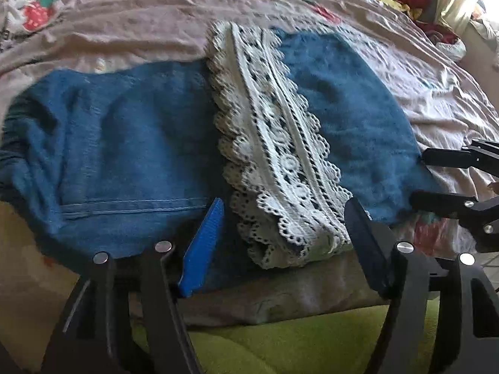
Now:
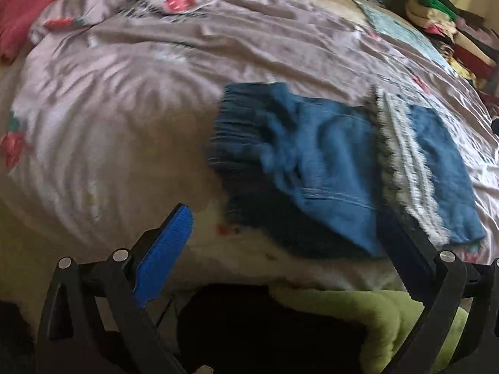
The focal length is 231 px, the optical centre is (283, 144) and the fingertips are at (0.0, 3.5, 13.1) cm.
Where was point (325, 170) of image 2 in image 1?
[99, 171]
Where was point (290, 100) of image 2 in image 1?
[58, 89]
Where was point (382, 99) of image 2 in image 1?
[224, 34]
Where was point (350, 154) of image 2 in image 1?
[157, 130]
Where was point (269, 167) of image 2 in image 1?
[22, 190]
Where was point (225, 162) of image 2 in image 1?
[3, 193]
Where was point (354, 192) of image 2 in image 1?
[151, 191]
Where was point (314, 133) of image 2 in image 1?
[94, 120]
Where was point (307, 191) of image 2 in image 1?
[66, 210]
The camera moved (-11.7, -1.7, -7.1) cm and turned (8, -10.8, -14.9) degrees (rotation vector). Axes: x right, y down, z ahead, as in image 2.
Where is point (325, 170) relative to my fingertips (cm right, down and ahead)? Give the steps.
Same point in image 1: (99, 171)
Lens distortion: too large to triangulate
Estimated depth ≈ 18.4 cm
Right of the camera = (x - centre x) · depth / focal length = (325 - 283) · 18.4 / 231 = 3.3 cm
Down from the camera = (y - centre y) · depth / focal length = (170 - 144) · 18.4 / 231 = 2.1 cm
From the fingertips = (right, down, depth) - fingertips = (3.3, 2.1, 18.4) - (0.0, 3.5, 13.1) = (3.3, -1.4, 5.3) cm
If I closed now, would that point be between the fingertips? no
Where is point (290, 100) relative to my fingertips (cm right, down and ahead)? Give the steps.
Same point in image 1: (58, 89)
Lens distortion: too large to triangulate
Estimated depth ≈ 18.4 cm
Right of the camera = (x - centre x) · depth / focal length = (290 - 283) · 18.4 / 231 = 0.6 cm
Down from the camera = (y - centre y) · depth / focal length = (100 - 144) · 18.4 / 231 = -3.5 cm
From the fingertips = (right, down, depth) - fingertips = (0.6, -3.5, 18.4) - (0.0, 3.5, 13.1) = (0.6, -7.0, 5.3) cm
If I closed now, would that point be between the fingertips? no
